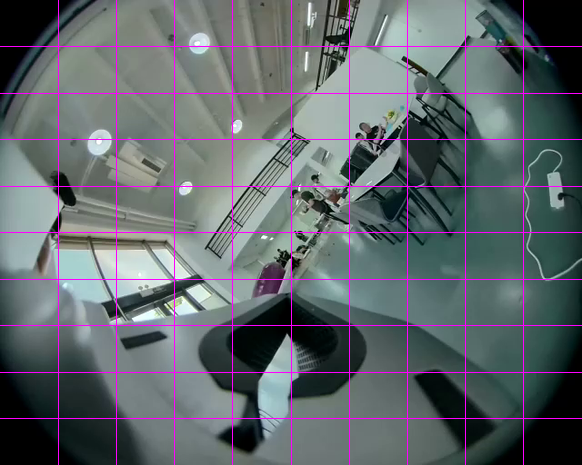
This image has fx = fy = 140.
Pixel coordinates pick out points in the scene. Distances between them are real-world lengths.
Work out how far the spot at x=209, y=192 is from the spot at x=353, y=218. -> In the real scene, the spot at x=209, y=192 and the spot at x=353, y=218 are separated by 602 cm, point to point.
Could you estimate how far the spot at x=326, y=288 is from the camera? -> The spot at x=326, y=288 appears at a camera distance of 265 cm.
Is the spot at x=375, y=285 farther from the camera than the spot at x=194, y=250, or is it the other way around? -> Between the spot at x=194, y=250 and the spot at x=375, y=285, the one that lies farther from the camera is the spot at x=194, y=250.
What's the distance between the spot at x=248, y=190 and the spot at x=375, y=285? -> As the crow flies, the spot at x=248, y=190 to the spot at x=375, y=285 is 547 cm.
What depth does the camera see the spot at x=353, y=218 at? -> Judging by eye, the spot at x=353, y=218 is 148 cm from the camera.
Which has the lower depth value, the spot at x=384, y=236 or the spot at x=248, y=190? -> Between the spot at x=248, y=190 and the spot at x=384, y=236, the nearer to the camera turns out to be the spot at x=384, y=236.
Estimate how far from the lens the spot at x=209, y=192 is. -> Relative to the camera, the spot at x=209, y=192 sits at a depth of 549 cm.
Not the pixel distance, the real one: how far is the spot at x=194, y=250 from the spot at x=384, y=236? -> The spot at x=194, y=250 and the spot at x=384, y=236 sit about 560 cm from each other.
